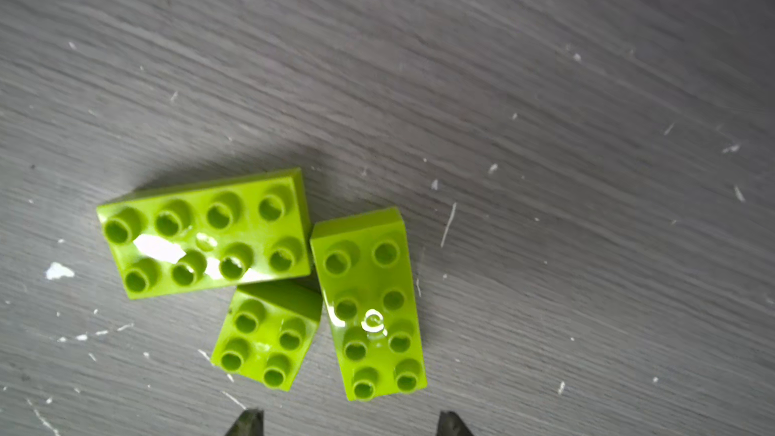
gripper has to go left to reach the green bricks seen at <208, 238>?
Yes
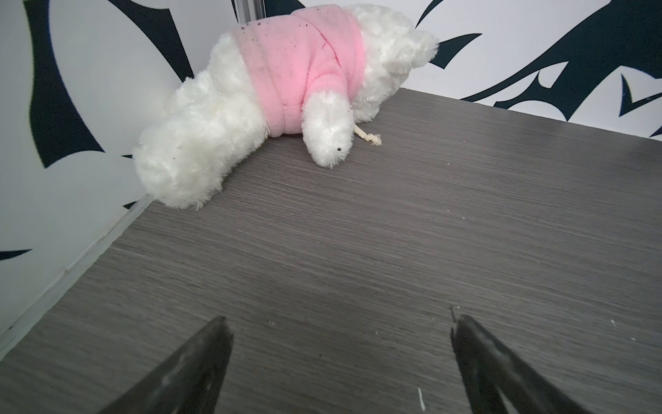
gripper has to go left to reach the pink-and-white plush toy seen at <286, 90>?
Yes
